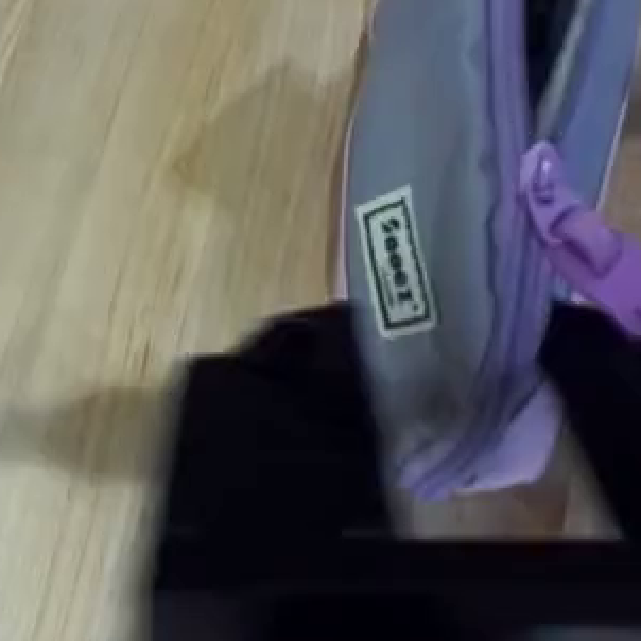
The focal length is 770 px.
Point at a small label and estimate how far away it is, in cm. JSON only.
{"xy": [393, 260], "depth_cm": 21.7}
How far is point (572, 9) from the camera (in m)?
0.21
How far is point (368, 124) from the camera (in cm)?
22.8
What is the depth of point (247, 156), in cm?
28.4
